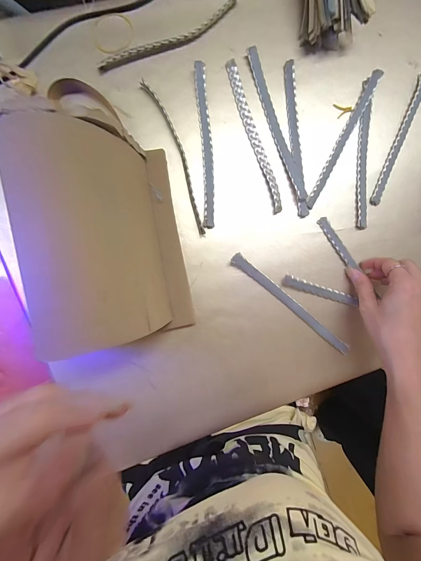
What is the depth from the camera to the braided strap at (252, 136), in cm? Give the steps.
Edges: (228, 61), (279, 212)
Real span parallel to the image plane ≈ 19.7 cm
Apparent span = √((279 − 228)² + (212 − 61)²) = 159 px
Focal length ≈ 270 px
Distance = focal length × real span / apparent span = 270 × 19.7 / 159 = 33.5 cm
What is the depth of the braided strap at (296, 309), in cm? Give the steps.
Edges: (232, 256), (346, 353)
Real span parallel to the image plane ≈ 18.8 cm
Apparent span = √((346 − 232)² + (353 − 256)²) = 150 px
Distance = focal length × real span / apparent span = 270 × 18.8 / 150 = 33.8 cm
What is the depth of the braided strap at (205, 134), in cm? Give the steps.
Edges: (200, 61), (210, 229)
Real span parallel to the image plane ≈ 20.2 cm
Apparent span = √((210 − 200)² + (229 − 61)²) = 168 px
Distance = focal length × real span / apparent span = 270 × 20.2 / 168 = 32.5 cm
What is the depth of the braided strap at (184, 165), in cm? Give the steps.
Edges: (143, 80), (205, 234)
Real span parallel to the image plane ≈ 19.7 cm
Apparent span = √((205 − 143)² + (234 − 80)²) = 166 px
Distance = focal length × real span / apparent span = 270 × 19.7 / 166 = 32.0 cm
